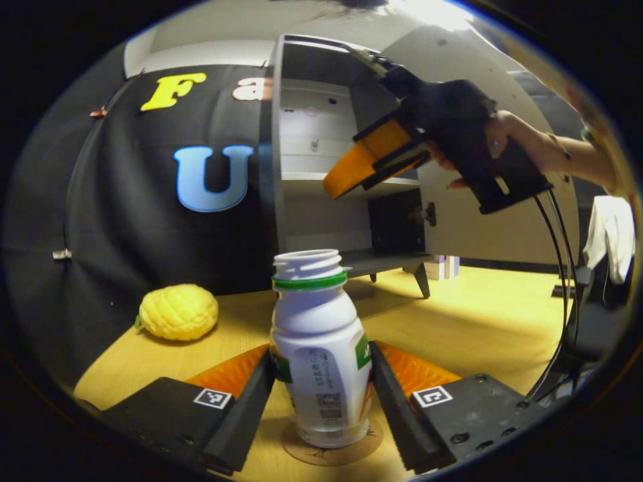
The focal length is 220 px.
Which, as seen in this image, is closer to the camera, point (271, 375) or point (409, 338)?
point (271, 375)

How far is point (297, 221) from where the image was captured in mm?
630

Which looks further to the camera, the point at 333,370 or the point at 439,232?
the point at 439,232

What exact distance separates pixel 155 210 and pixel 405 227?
0.839 metres

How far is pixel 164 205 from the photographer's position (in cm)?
62.1

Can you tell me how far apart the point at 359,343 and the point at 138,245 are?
841 mm

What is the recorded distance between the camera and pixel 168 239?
0.632 metres

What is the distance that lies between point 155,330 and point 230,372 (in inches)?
15.31

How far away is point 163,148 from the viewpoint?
59.6cm

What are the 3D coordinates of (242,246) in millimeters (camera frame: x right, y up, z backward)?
(-290, -23, -744)

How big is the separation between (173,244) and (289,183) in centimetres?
56.0

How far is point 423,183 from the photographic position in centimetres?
46.1

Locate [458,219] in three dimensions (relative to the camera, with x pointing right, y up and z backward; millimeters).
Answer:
(291, 52, -388)

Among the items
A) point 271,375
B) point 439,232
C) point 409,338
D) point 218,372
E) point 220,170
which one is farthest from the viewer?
point 220,170

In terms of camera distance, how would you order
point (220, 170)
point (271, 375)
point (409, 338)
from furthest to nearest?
1. point (220, 170)
2. point (409, 338)
3. point (271, 375)

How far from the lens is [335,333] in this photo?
0.314 feet

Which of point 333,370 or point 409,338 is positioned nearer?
point 333,370

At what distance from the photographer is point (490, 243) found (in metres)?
0.318

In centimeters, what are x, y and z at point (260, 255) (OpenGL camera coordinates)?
(-22.4, -6.0, -76.8)

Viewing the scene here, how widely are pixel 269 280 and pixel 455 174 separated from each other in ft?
2.317

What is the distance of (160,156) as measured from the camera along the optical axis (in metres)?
0.595

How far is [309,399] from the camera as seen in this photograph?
0.292ft

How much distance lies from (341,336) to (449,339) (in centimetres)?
34.1
